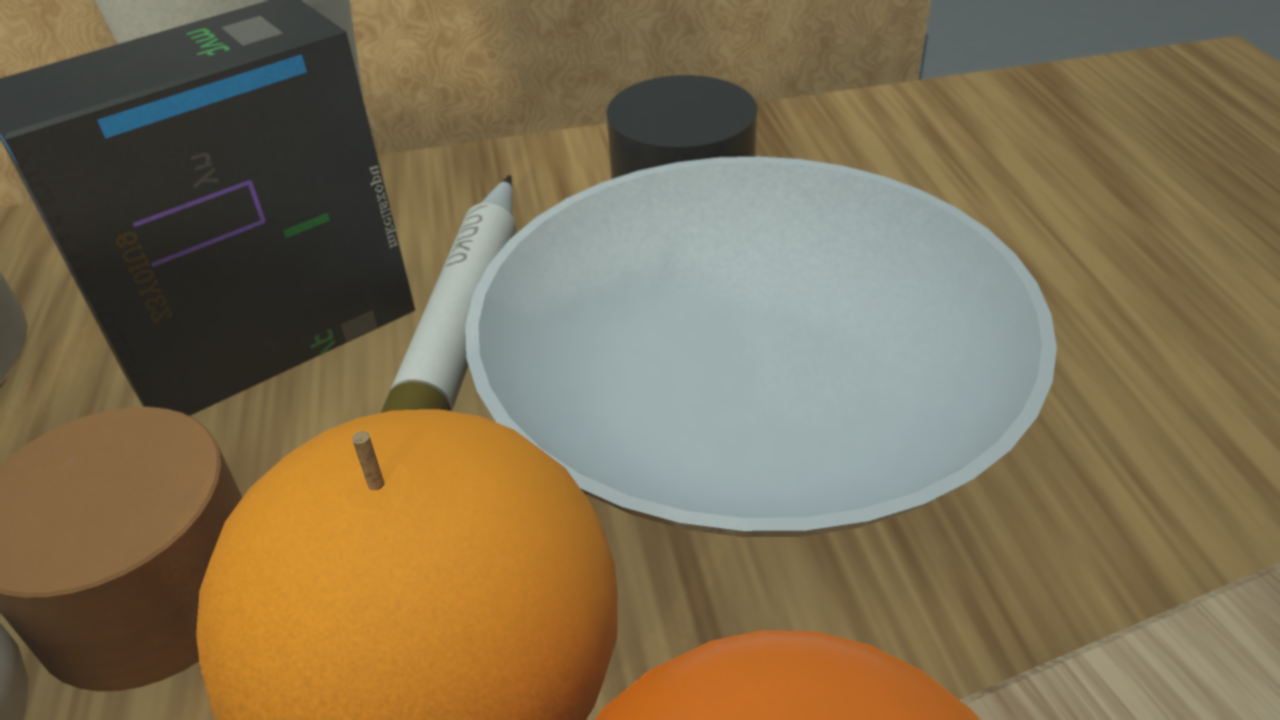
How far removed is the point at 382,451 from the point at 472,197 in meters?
0.186

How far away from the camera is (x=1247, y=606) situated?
0.610 ft

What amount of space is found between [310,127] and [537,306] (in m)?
0.069

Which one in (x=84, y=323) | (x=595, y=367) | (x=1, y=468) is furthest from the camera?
(x=84, y=323)

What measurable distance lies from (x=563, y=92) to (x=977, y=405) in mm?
488

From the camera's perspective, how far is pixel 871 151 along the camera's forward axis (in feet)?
1.109

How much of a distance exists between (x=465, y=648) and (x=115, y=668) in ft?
0.309

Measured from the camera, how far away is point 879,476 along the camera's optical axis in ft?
0.721

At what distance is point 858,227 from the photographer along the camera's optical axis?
0.273 m

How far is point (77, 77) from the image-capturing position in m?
0.214

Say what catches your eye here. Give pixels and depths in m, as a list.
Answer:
- cylinder (112, 544): 0.183 m
- box (213, 198): 0.229 m

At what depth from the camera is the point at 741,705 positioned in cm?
12.1

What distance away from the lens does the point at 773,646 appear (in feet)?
0.430

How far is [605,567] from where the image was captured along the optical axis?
0.164 m

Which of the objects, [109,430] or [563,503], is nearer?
[563,503]

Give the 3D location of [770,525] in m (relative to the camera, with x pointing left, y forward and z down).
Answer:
(-0.024, 0.183, 0.030)

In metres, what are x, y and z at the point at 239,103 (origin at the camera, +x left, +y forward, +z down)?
(0.089, 0.221, -0.057)

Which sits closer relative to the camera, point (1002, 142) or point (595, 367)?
point (595, 367)
